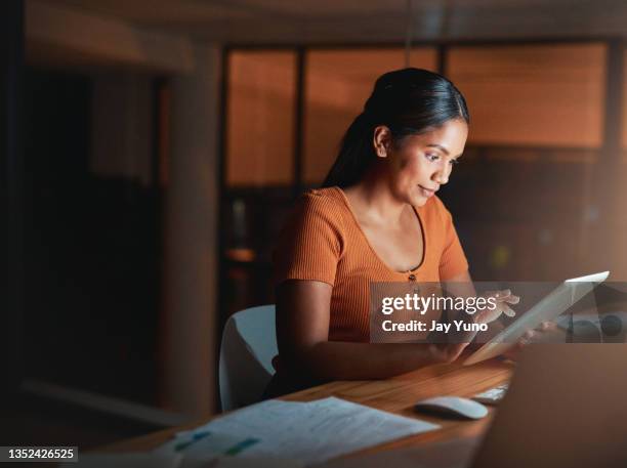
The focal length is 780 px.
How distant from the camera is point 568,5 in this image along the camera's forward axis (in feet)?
13.1

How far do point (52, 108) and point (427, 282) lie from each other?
14.4ft

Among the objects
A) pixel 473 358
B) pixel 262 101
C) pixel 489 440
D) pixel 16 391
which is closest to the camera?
pixel 489 440

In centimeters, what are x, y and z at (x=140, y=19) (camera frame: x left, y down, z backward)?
(105, -130, -476)

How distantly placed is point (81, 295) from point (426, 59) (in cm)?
300

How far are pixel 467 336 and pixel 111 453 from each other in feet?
2.48

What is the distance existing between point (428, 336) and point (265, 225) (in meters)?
3.57

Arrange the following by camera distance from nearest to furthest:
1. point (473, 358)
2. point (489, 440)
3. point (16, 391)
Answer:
point (489, 440) → point (473, 358) → point (16, 391)

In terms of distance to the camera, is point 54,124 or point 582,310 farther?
point 54,124

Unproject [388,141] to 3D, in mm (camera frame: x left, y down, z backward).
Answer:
(-186, -228, -1938)

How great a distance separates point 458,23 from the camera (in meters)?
4.51

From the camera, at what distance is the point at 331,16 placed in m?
4.53

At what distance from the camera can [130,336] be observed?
5.79 metres

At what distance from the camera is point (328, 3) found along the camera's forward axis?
4.18 m

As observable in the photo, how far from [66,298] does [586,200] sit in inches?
146

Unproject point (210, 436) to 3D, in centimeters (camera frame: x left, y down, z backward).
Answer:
(16, 31, -121)

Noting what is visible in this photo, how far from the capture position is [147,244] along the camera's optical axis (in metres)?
5.72

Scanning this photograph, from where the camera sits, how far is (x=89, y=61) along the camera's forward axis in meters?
5.08

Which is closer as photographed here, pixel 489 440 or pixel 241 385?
pixel 489 440

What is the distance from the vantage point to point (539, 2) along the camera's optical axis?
13.1 ft

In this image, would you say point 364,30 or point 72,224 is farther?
point 72,224

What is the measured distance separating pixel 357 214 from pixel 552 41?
323cm

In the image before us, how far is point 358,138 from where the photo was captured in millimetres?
2012
